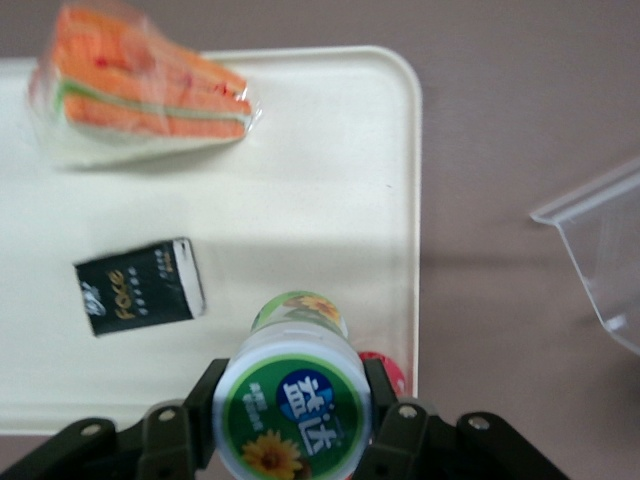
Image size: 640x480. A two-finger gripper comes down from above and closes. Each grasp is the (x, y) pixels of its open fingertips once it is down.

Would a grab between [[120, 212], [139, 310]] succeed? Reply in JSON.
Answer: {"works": false, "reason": "finger_hits_object"}

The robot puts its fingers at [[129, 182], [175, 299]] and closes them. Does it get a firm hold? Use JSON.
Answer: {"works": false, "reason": "finger_hits_object"}

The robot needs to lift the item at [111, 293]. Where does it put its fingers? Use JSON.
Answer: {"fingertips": [[134, 231], [162, 332]]}

